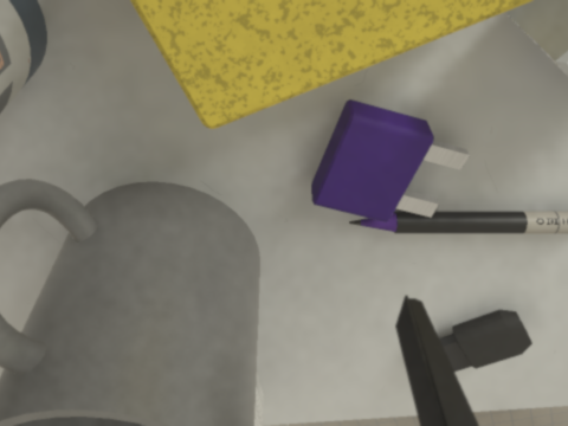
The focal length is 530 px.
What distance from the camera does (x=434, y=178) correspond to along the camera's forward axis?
0.664 feet

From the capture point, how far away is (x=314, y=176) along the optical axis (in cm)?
20.0

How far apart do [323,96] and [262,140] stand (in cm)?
2.7

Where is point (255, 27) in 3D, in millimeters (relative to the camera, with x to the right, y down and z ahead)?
(-7, -45, 129)

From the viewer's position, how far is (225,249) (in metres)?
0.191

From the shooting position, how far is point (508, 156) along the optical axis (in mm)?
197

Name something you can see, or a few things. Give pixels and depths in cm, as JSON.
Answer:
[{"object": "mug", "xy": [121, 309], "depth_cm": 15.2}, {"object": "charger", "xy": [379, 162], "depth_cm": 18.1}, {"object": "pen", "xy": [492, 223], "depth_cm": 20.6}, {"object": "plug", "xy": [486, 340], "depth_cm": 24.2}]

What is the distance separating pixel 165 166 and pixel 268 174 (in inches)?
1.52

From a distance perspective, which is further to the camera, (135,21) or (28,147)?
(28,147)

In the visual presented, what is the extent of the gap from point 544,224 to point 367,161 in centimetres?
7.7

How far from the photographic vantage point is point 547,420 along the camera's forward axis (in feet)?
1.003

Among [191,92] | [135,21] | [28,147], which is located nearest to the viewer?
[191,92]

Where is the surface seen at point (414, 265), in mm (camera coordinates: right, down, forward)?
(55, 22, 230)

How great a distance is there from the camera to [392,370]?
27.6cm

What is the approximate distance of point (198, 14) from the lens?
127 millimetres

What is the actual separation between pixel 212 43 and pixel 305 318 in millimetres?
154

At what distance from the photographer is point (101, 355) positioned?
0.139m

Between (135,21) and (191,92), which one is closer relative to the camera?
(191,92)
